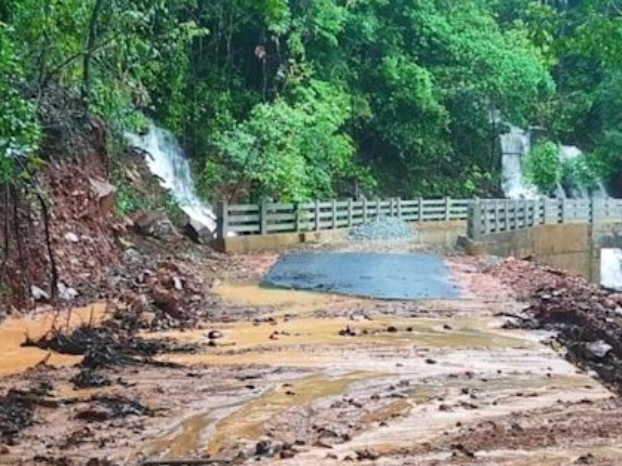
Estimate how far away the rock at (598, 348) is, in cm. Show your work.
Edge pixels: (584, 347), (612, 347)
Physical size ≈ 27.7 cm
Size in pixels = 612 − 584 = 28 px
Focal length ≈ 850 px
Distance from the camera = focal length × physical size ÷ size in pixels = 850 × 27.7 ÷ 28 = 840.9 cm
